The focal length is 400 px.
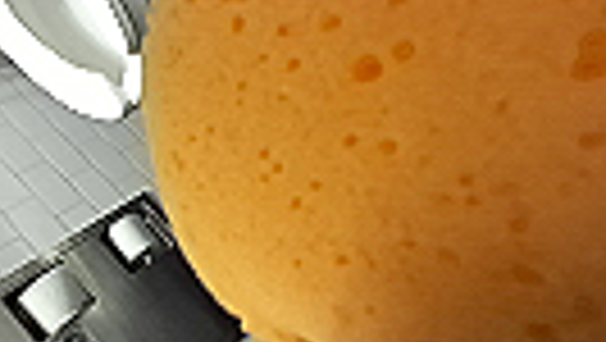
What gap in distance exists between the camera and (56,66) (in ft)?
2.498

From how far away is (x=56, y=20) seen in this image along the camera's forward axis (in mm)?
791

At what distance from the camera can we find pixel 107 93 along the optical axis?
0.708 metres

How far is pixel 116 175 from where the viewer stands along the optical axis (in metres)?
1.124

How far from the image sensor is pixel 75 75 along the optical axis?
743 mm

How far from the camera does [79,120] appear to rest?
1.171 meters

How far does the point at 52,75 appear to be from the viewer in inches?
30.60
